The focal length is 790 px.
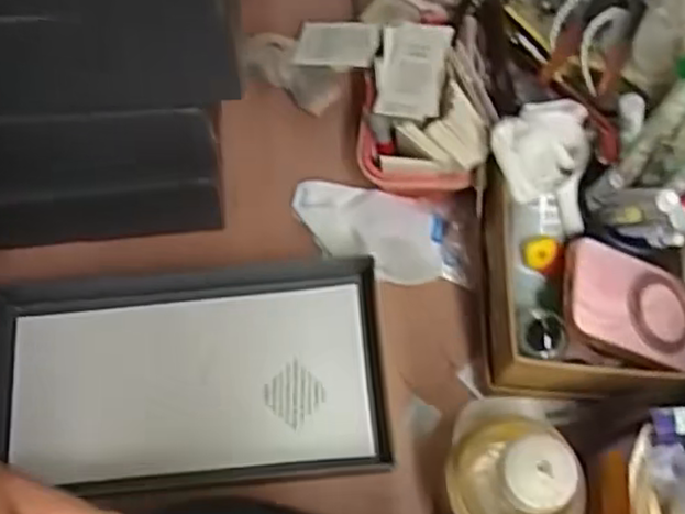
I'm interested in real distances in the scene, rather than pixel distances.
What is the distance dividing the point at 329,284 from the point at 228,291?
8.2 cm

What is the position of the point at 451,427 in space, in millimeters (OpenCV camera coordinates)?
(83, 129, 602)

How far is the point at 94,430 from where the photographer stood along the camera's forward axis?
0.61m

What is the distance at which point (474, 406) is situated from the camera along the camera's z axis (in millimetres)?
608

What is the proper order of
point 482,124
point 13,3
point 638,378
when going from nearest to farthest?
point 13,3, point 638,378, point 482,124

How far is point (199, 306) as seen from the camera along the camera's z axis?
0.63m

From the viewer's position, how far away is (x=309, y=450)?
60.3 centimetres

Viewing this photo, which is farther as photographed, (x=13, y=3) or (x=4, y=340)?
(x=4, y=340)

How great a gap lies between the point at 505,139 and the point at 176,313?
0.943 feet

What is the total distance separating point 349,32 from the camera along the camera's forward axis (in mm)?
679

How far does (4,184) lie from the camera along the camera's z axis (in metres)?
0.56

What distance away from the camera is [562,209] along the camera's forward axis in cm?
56.6

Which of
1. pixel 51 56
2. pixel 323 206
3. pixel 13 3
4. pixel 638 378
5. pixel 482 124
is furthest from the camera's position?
pixel 323 206

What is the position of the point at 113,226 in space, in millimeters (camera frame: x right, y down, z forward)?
(-183, -25, 632)

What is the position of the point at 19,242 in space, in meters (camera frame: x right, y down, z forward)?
(-0.263, -0.012, 0.642)

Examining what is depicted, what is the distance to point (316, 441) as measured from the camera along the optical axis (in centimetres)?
60.3

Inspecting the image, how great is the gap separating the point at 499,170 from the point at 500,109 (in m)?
0.04

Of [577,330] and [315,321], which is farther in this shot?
[315,321]

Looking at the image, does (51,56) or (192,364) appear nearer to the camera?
(51,56)

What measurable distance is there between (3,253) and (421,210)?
348 mm

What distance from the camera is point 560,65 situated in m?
0.60

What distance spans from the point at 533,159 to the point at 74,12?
1.072 ft
